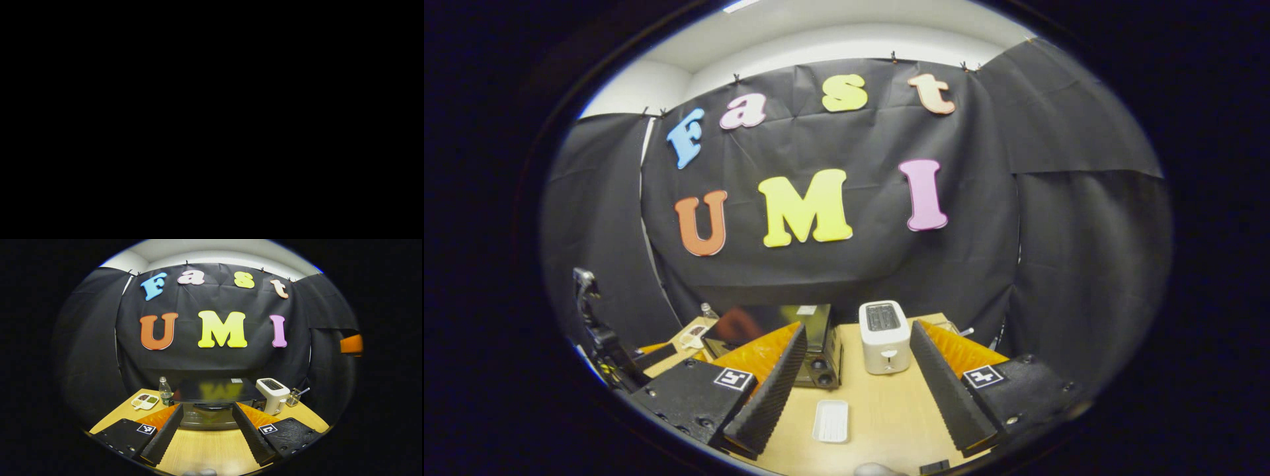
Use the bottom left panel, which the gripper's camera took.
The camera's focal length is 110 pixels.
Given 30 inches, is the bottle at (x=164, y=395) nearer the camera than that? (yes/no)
yes
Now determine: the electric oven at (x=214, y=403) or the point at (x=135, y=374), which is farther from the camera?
the point at (x=135, y=374)
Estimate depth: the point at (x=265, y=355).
approx. 69.6 centimeters
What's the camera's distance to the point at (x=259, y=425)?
approx. 7.5 centimeters
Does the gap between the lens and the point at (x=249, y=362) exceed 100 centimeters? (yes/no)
no
